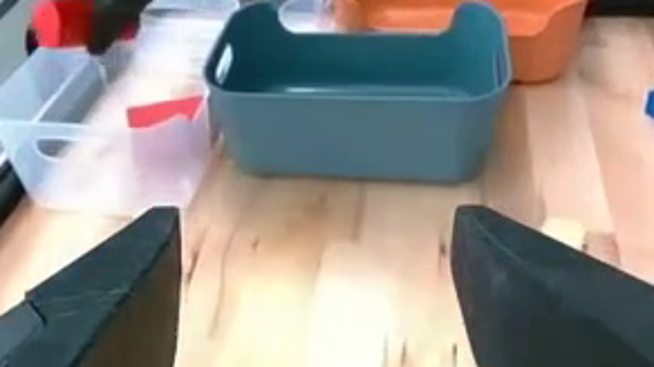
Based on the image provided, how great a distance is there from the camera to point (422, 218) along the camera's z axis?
19.40 inches

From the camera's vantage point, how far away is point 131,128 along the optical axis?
0.449 m

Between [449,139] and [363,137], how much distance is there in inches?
2.12

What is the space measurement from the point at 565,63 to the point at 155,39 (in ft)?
1.136

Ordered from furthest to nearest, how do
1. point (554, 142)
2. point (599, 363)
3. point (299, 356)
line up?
point (554, 142), point (299, 356), point (599, 363)

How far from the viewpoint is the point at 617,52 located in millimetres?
646

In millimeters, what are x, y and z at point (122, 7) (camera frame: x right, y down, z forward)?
(-119, -102, 404)

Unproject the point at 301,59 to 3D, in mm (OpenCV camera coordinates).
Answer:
(-23, -104, 601)

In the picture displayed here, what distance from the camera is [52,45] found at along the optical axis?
1.395ft

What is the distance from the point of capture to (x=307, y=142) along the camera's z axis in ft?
1.607

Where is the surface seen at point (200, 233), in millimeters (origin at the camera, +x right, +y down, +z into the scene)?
(-86, 34, 488)

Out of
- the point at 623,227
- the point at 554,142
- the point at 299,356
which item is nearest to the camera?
the point at 299,356

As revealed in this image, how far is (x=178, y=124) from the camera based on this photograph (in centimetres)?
46.5

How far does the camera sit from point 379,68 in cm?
59.6

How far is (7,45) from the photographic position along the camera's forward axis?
2535mm

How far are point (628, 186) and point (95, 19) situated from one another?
365 millimetres

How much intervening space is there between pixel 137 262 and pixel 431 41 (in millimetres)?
517

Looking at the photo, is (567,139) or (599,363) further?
(567,139)

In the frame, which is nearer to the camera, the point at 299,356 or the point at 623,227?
the point at 299,356

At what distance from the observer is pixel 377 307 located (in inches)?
17.12

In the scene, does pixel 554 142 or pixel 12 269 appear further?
pixel 554 142

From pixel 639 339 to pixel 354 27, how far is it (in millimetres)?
547

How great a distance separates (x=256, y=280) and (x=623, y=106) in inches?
12.74
